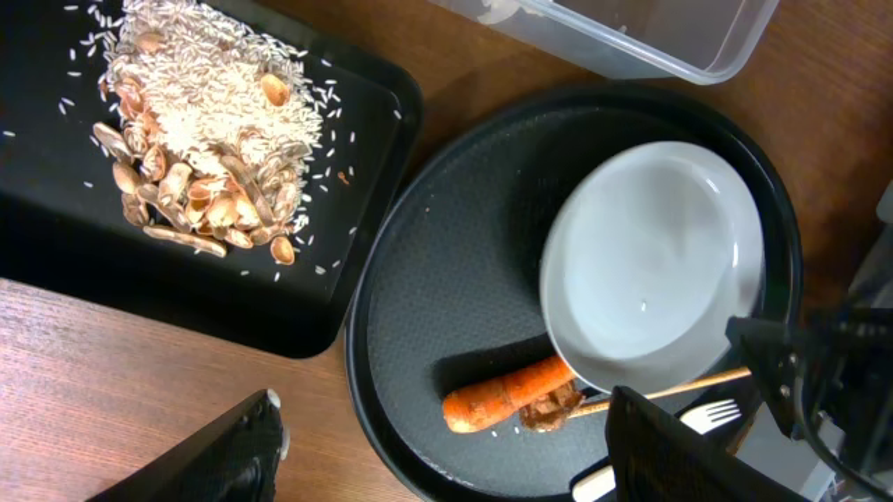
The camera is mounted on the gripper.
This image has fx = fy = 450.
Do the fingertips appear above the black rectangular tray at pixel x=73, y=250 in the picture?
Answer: No.
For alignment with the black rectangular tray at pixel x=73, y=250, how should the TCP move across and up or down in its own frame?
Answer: Go 0.232m left and 0.050m down.
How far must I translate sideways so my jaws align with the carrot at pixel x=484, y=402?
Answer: 0.028m right, more or less.
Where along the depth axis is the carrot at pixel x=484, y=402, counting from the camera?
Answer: 0.334m or so.
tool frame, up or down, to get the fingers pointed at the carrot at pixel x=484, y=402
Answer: It's down in the gripper's frame.
